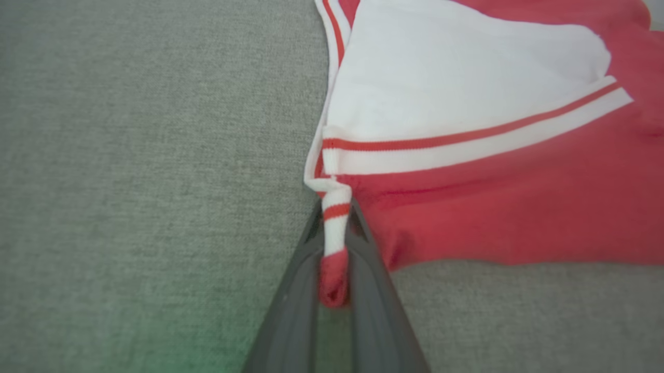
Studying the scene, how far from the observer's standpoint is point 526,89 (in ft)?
0.42

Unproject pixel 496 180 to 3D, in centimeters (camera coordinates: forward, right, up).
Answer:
(10.8, 7.2, 0.7)

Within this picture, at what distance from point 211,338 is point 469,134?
13.5 centimetres

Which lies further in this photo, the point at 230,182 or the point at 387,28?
the point at 387,28

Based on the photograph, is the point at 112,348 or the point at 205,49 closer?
the point at 112,348

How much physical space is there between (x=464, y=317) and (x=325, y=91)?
0.11 m

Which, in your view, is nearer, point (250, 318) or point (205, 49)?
point (250, 318)

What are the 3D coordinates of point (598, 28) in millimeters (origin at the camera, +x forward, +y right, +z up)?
(145, 167, 105)

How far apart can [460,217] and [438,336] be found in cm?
4.7

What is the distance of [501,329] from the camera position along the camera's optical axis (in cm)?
9.7

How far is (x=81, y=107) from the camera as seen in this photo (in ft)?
0.35

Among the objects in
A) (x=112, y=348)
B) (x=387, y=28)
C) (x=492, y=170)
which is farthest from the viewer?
(x=387, y=28)

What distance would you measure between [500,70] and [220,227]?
158 mm

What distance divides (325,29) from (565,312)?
6.97 inches

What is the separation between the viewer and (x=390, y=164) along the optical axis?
10.7 centimetres

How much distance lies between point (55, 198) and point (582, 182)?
22.2 centimetres

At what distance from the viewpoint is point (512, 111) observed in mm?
122

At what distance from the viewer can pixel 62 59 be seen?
0.12 meters

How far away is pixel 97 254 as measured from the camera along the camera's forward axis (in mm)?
90

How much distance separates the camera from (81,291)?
0.09 meters

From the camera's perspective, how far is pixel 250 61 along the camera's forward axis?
0.12 metres

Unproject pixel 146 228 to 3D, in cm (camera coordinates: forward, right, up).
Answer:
(9.4, -7.0, -1.2)

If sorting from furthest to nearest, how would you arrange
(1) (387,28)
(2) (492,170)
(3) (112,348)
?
(1) (387,28), (2) (492,170), (3) (112,348)
